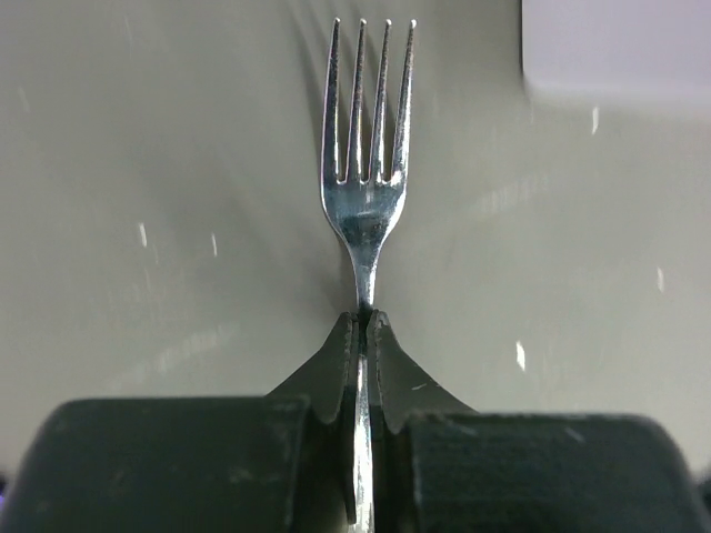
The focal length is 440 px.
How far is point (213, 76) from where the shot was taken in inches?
4.73

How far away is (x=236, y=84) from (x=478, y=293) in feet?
0.349

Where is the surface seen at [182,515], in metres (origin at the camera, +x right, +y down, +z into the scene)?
(-0.012, 0.017, 0.029)

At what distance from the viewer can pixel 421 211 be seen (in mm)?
144

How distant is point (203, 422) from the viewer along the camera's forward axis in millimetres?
33

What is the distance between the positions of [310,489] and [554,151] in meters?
0.135

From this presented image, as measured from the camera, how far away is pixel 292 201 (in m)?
0.136

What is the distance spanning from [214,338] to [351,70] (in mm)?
98

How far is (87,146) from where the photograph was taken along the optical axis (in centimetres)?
12.1

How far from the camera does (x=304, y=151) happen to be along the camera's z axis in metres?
0.131

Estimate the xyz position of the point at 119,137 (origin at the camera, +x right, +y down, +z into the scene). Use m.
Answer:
(-0.069, -0.037, 0.122)

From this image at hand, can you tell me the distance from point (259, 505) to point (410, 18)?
12.9 centimetres

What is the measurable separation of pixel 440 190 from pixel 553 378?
9.7cm

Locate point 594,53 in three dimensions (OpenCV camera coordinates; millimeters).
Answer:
(72, -66, 132)

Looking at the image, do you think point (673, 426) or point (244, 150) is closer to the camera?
point (244, 150)

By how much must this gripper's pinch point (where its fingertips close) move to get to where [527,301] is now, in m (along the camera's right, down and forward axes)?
(0.062, -0.006, 0.015)

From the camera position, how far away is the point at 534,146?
0.142m

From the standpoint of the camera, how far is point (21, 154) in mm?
120

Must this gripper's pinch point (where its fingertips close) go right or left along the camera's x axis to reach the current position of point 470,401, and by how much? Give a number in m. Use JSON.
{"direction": "right", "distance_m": 0.044}

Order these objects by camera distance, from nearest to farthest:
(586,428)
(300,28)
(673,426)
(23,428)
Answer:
(586,428) < (300,28) < (23,428) < (673,426)

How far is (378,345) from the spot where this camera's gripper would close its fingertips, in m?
0.040

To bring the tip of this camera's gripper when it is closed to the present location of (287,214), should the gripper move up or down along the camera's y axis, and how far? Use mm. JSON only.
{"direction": "up", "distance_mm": 36}

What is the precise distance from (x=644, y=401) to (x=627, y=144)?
11.9 centimetres

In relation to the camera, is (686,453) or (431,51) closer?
(431,51)

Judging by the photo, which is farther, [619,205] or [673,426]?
[673,426]

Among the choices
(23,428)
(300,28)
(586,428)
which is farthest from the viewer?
(23,428)

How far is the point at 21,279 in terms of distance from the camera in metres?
0.132
